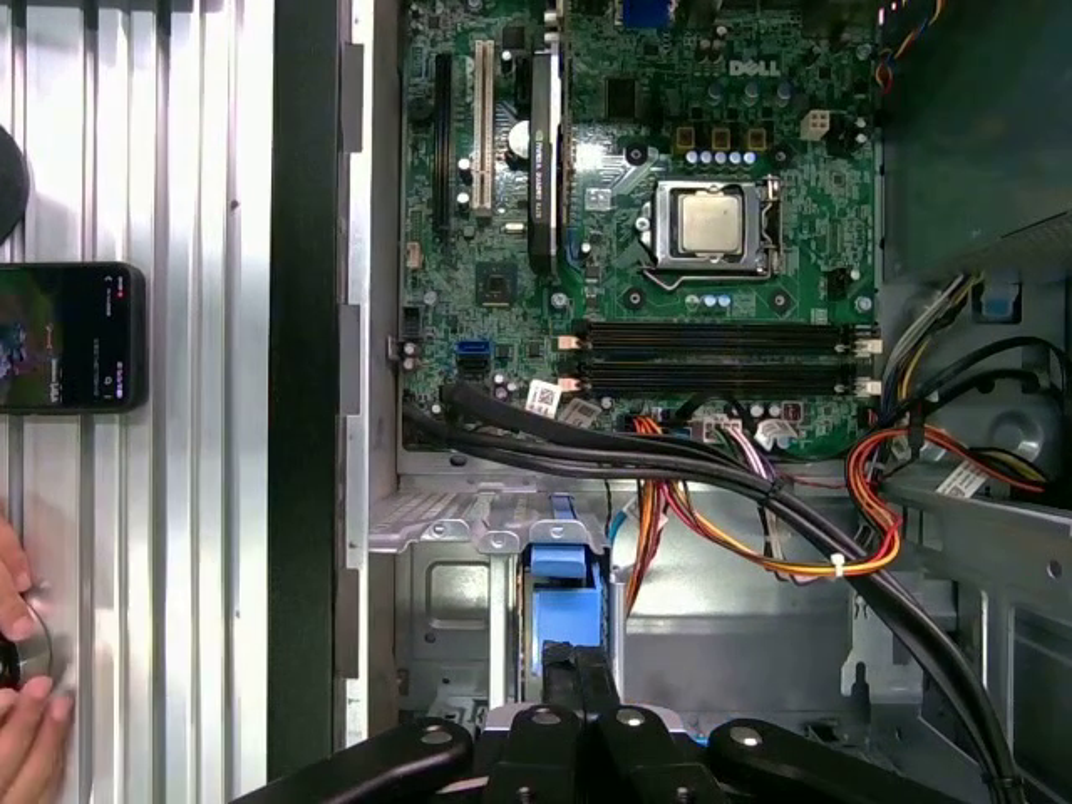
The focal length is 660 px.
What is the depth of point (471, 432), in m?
0.28
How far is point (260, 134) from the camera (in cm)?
36.2
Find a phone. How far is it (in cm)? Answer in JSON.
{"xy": [67, 335], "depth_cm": 34.7}
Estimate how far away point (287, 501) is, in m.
0.18
